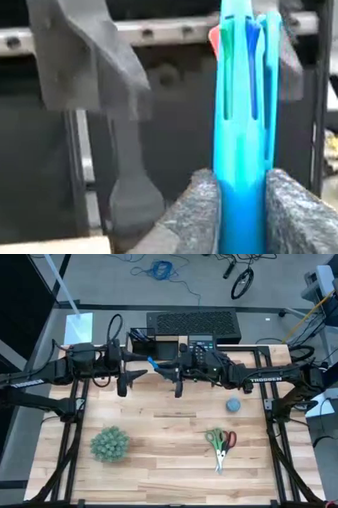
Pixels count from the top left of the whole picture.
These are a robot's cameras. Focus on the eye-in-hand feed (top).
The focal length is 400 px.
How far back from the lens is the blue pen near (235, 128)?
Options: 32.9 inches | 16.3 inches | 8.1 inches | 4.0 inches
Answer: 4.0 inches
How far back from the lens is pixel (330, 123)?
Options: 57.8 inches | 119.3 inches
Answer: 57.8 inches
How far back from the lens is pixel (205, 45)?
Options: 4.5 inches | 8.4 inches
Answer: 8.4 inches
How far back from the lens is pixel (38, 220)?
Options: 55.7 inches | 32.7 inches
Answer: 55.7 inches
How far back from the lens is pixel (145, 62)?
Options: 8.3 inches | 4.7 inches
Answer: 8.3 inches
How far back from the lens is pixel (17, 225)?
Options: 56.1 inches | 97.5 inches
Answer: 56.1 inches
